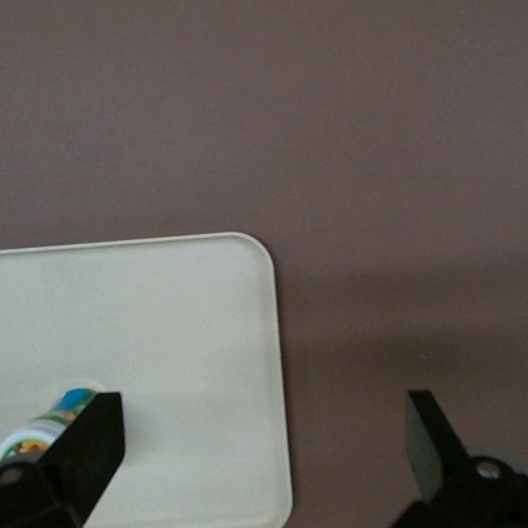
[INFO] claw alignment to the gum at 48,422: left 0.17m, down 0.11m
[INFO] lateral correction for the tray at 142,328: left
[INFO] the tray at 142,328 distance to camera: 0.41m
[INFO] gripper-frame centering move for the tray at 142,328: left 0.12m, down 0.06m
